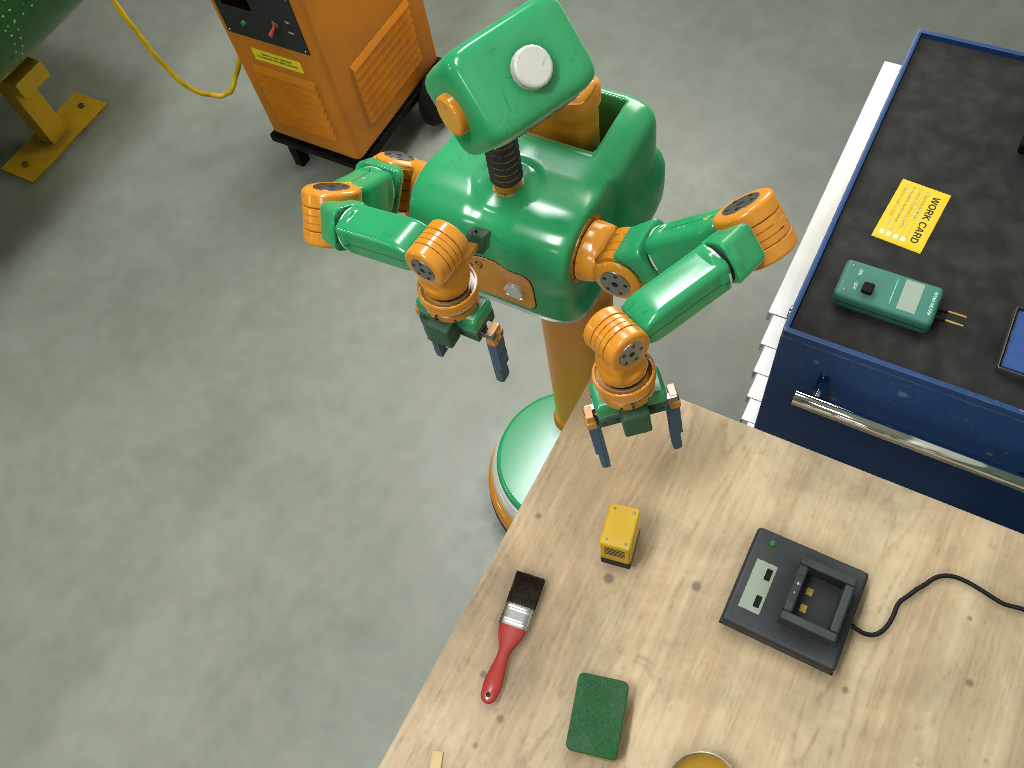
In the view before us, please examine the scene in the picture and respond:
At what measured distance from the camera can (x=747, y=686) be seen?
1110 millimetres

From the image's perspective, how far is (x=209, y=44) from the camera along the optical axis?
10.603ft

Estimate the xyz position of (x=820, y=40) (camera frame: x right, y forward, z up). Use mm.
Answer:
(1021, 2871, 1137)

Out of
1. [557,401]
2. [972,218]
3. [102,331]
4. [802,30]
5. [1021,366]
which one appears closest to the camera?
[1021,366]

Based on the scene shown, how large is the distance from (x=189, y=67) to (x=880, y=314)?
2.79m

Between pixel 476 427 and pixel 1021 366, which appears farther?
pixel 476 427

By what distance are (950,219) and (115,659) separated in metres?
2.08

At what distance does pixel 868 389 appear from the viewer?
1291mm

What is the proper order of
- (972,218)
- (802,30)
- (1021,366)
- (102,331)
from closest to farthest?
(1021,366) < (972,218) < (102,331) < (802,30)

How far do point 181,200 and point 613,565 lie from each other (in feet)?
7.36

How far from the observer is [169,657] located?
214.0 centimetres

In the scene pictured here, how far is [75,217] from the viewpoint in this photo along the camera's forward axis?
2.89m

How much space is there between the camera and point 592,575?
3.942ft

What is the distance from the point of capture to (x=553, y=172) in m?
1.15

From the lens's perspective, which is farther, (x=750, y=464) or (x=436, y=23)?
(x=436, y=23)

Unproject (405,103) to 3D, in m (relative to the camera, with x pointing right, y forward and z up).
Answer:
(-0.336, 2.735, 0.884)

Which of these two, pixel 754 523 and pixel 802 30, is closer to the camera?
pixel 754 523

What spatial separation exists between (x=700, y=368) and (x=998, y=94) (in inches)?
41.24

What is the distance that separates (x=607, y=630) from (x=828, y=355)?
0.51 metres

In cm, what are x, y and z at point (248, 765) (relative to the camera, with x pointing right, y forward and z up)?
(-60.7, 199.7, -87.8)

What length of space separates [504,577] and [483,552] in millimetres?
971

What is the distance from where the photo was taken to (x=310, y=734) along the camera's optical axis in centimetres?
201.4

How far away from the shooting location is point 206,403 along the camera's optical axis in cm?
248.0
